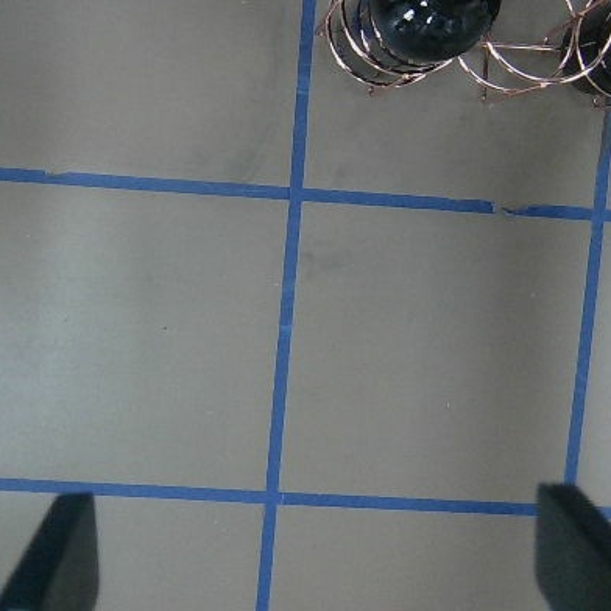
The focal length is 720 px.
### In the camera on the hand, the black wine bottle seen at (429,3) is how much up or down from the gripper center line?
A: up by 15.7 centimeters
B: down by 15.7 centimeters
A

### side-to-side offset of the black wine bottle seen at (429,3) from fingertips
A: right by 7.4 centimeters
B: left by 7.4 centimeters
A

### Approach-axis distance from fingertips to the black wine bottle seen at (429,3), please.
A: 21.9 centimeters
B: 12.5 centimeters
A

